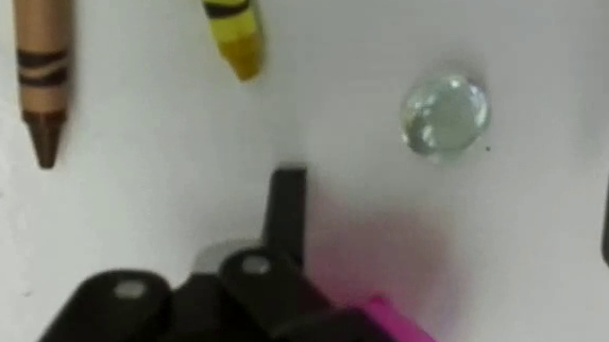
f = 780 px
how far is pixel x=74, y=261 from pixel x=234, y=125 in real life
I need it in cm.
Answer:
The distance is about 4.3 centimetres.
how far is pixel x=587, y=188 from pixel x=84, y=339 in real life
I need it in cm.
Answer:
The distance is about 13.2 centimetres.
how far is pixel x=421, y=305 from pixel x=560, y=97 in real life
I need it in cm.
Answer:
The distance is about 6.1 centimetres.
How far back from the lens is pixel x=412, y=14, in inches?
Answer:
Around 6.1 inches.
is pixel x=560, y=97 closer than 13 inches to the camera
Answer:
yes
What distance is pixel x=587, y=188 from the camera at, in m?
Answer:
Around 0.192 metres.
